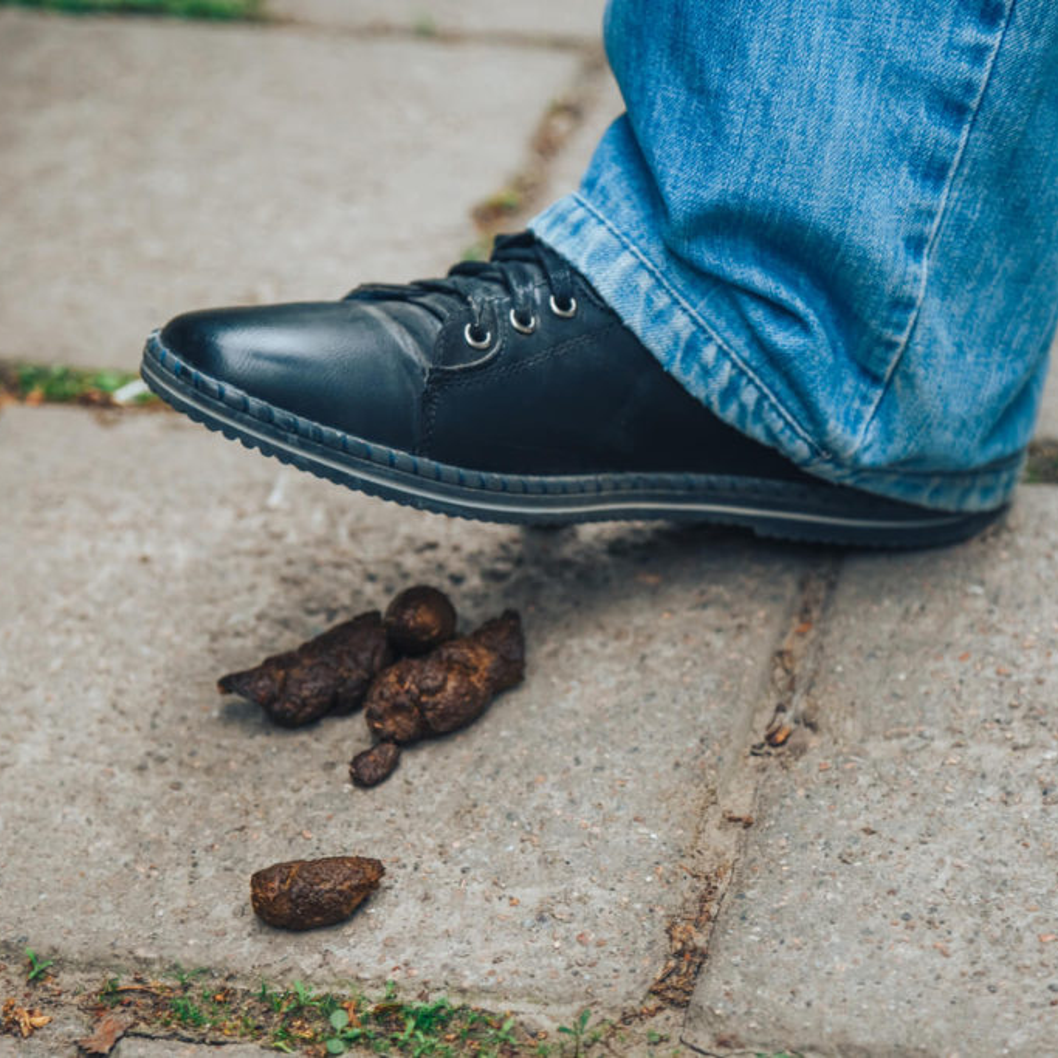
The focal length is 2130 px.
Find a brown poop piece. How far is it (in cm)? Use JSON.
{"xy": [318, 673], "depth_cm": 74.0}
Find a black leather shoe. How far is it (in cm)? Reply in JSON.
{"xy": [498, 406], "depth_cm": 73.7}
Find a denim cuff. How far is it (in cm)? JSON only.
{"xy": [730, 366], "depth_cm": 73.6}
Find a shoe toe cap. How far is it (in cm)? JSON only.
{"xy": [307, 366], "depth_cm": 71.4}
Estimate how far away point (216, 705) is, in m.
0.755
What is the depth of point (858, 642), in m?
0.758
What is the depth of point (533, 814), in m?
0.705
